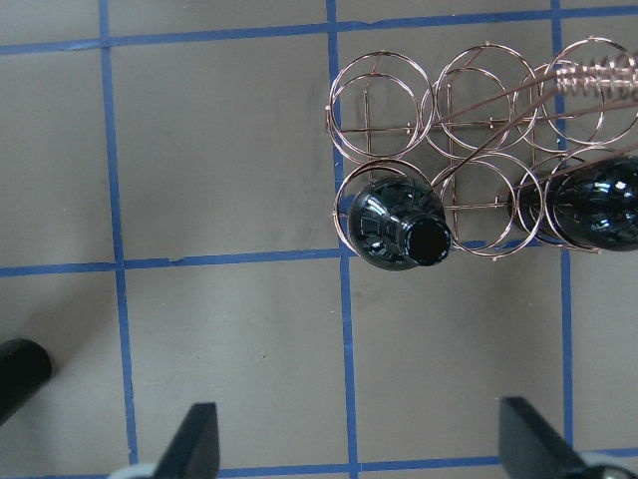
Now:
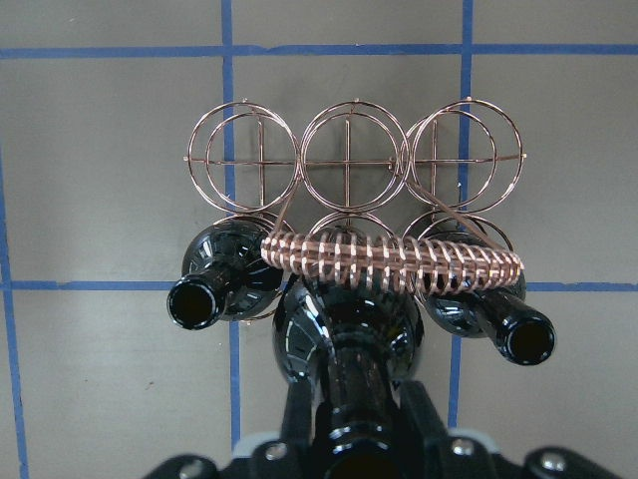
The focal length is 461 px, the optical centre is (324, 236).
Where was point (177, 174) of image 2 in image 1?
[287, 146]
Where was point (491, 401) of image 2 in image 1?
[605, 354]
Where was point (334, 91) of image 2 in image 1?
[434, 59]
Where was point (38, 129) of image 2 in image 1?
[152, 110]
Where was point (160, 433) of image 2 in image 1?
[274, 409]
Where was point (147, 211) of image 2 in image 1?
[258, 183]
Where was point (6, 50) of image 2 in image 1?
[121, 38]
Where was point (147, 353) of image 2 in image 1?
[259, 326]
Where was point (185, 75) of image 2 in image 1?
[293, 52]
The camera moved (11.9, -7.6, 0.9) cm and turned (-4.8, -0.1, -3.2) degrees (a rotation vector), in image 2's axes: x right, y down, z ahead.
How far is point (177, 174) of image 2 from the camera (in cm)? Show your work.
Match in image 1: (287, 146)
Lens distortion: small
Corrected for the turn = (287, 146) rotated by (4.8, 0.1, 3.2) degrees = (293, 103)
Disparity in x = 293 − 177 = 116 px
Pixels from centre = 293 − 324 = -31 px
Depth = (focal length × move right − pixels from centre × move ahead) / disparity = (461 × 11.9 − (-31) × 0.9) / 116 = (5485.9 − (-27.9)) / 116 = 5513.8 / 116 = 47.5 cm
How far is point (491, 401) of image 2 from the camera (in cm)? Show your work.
Match in image 1: (605, 354)
Lens distortion: small
Corrected for the turn = (605, 354) rotated by (4.8, 0.1, 3.2) degrees = (595, 329)
Disparity in x = 595 − 491 = 104 px
Pixels from centre = 595 − 324 = 271 px
Depth = (focal length × move right − pixels from centre × move ahead) / disparity = (461 × 11.9 − 271 × 0.9) / 104 = (5485.9 − 243.9) / 104 = 5242 / 104 = 50.4 cm
